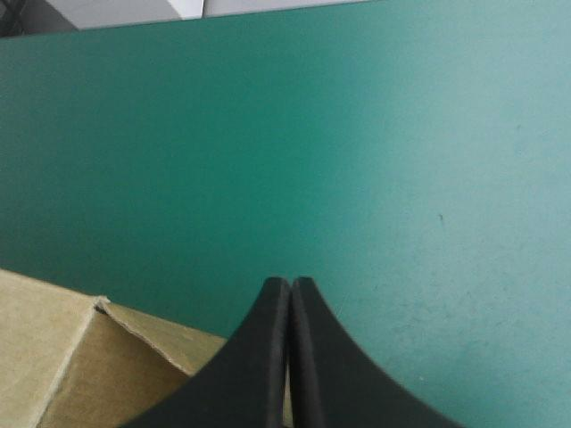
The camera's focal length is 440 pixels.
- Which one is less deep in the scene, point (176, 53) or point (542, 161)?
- point (542, 161)
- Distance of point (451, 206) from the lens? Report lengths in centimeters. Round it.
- 32 centimetres
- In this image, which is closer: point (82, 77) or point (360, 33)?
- point (360, 33)
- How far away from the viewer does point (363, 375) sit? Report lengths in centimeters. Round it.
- 7 centimetres
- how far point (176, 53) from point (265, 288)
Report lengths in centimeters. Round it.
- 43 centimetres
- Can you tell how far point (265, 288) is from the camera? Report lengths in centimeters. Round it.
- 11 centimetres
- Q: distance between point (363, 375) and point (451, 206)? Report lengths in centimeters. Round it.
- 27 centimetres
